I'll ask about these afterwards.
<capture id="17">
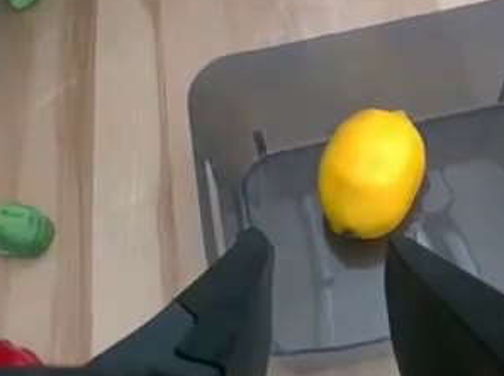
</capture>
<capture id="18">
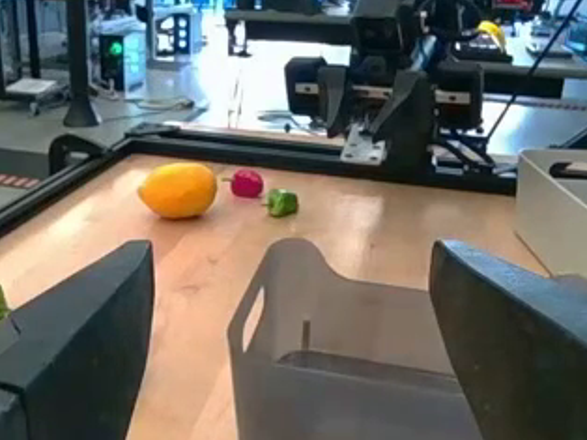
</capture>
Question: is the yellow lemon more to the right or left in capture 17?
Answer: Right.

